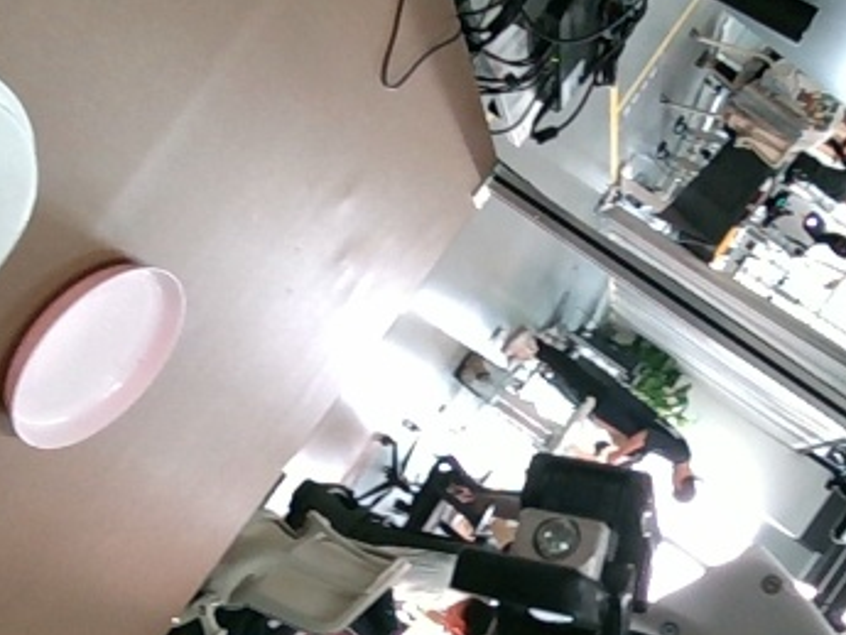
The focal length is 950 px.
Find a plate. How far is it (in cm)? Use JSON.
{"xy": [99, 344], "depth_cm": 84.9}
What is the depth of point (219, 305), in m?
1.02
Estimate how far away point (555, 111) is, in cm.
154.3
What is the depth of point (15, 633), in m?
1.06
